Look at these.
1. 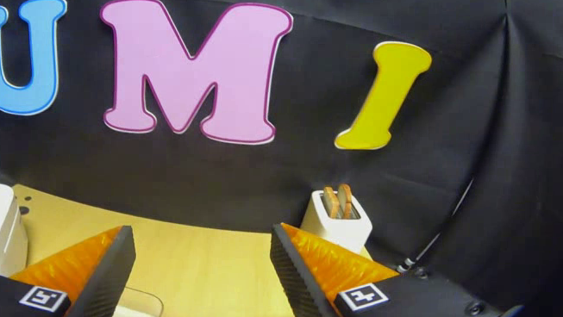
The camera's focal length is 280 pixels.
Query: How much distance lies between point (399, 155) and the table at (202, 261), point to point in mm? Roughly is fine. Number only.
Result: 554
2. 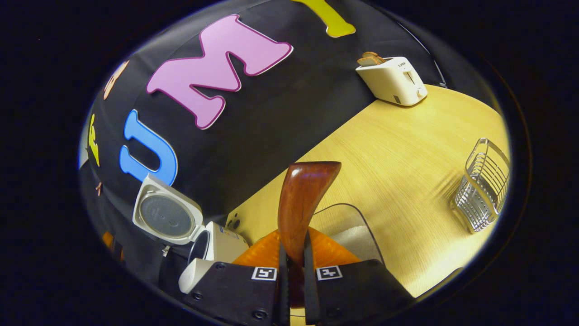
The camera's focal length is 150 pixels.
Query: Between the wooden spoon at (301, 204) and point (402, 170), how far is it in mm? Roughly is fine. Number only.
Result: 276
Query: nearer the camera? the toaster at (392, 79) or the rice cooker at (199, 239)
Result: toaster
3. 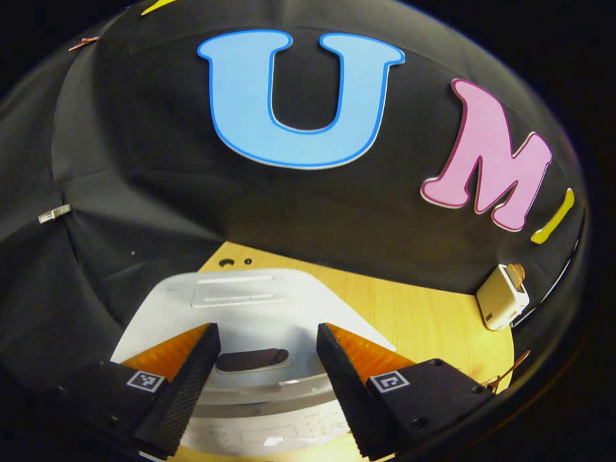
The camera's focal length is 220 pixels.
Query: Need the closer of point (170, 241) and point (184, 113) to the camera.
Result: point (184, 113)
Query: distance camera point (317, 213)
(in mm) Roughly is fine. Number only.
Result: 434
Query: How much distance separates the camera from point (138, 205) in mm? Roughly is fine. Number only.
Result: 457
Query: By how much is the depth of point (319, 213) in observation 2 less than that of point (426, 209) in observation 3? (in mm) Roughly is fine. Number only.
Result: 52
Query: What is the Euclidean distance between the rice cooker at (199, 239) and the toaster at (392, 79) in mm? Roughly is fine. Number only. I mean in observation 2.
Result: 771
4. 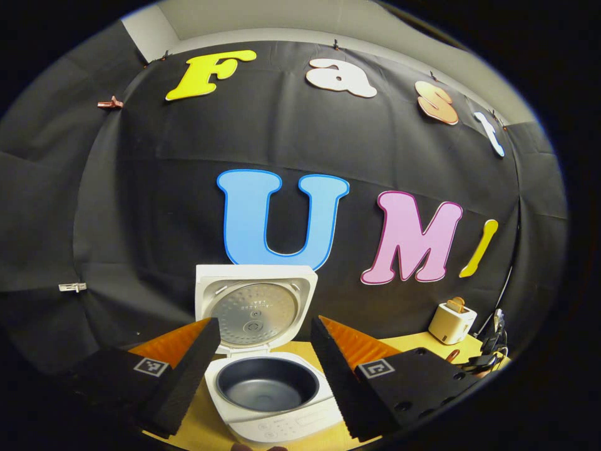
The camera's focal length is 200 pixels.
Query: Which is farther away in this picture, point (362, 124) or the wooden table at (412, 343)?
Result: wooden table at (412, 343)
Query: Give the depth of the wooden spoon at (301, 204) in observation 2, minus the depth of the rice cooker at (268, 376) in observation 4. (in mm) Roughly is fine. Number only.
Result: -260
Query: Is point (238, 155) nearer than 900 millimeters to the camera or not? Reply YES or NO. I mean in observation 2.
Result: YES
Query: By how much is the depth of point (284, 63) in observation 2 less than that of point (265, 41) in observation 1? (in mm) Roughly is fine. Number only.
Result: 127
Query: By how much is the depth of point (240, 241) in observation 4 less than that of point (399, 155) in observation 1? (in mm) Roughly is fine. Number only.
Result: 177
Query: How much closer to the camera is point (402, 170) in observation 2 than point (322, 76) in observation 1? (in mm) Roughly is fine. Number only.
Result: 276
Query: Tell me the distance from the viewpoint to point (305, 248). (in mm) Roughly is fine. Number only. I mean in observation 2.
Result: 101
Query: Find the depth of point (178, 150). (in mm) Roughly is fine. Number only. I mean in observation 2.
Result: 393
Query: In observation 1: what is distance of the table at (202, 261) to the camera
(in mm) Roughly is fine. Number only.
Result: 611
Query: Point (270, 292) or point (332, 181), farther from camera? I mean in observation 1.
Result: point (332, 181)
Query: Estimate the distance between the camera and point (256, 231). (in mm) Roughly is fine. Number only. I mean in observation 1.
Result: 750
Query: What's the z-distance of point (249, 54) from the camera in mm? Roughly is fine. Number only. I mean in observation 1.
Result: 467
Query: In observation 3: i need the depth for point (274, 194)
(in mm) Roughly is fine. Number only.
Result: 412
